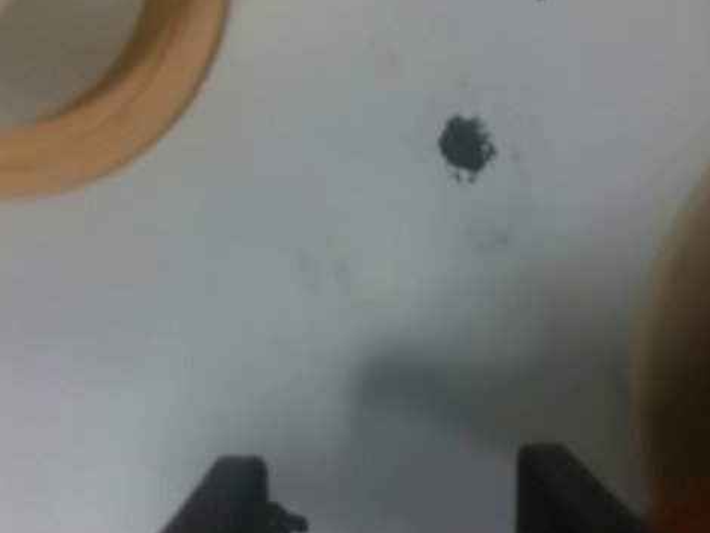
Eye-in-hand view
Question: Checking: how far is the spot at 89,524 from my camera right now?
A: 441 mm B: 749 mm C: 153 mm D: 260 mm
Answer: C: 153 mm

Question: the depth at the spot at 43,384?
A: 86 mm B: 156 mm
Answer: B: 156 mm

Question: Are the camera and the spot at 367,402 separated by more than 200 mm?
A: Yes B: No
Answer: B: No

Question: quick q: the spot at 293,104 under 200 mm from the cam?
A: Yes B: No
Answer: A: Yes

